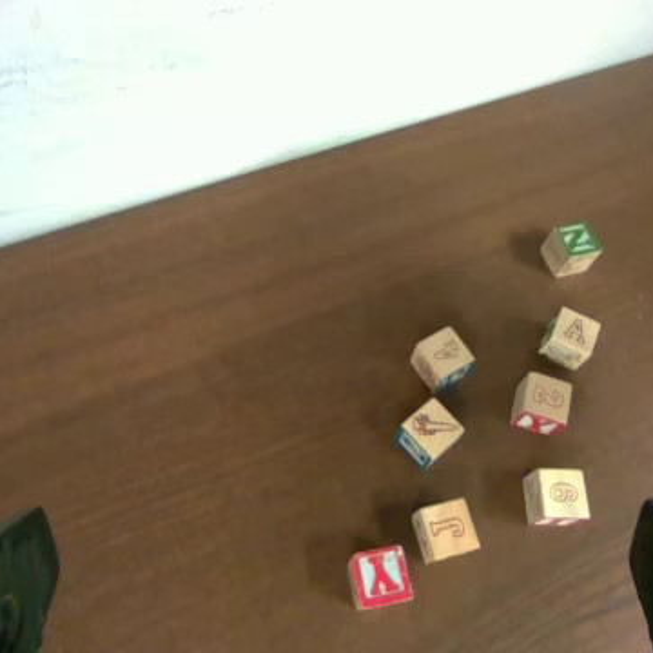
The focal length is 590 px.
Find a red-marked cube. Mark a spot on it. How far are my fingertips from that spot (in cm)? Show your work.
Where the fingertips would meet: at (341, 536), depth ≈ 9.5 cm
Red-marked cube: at (380, 579), depth ≈ 33.8 cm
Forward = object depth − fingertip depth = 33.8 − 9.5 = 24.3 cm
Right of the fingertips ≈ 1.9 cm
Down from the fingertips ≈ 11.1 cm
Distance = √(forward² + right² + down²) = √(24.3² + 1.9² + 11.1²) = 26.8 cm
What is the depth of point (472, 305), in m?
0.464
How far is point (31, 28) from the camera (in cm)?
33.8
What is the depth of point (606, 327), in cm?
46.5
